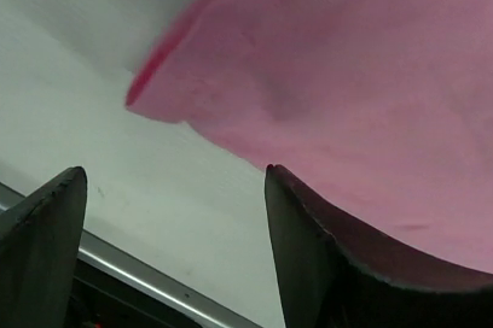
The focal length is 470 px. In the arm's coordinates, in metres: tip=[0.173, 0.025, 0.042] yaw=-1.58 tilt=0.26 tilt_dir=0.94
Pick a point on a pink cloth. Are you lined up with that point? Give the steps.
Pink cloth: pixel (383, 47)
Spot straight below the gripper: (198, 105)
Error right in the picture ≈ 0.057 m
Error up in the picture ≈ 0.034 m
Picture right, in the arm's axes = (cos(yaw), sin(yaw)) = (cos(-1.58), sin(-1.58)) = (-0.009, -1.000)
Picture up, in the arm's axes = (-sin(yaw), cos(yaw)) = (1.000, -0.009)
Move = error right · picture right + error up · picture up = 0.057 · (-0.009, -1.000) + 0.034 · (1.000, -0.009) = (0.033, -0.057) m
New position = tip + move = (0.173, 0.025) + (0.033, -0.057) = (0.206, -0.032) m
Distance to move = √(0.033² + (-0.057)²) = 0.066 m
Lined up (within 0.02 m)? 0.066 ≥ 0.02, so no
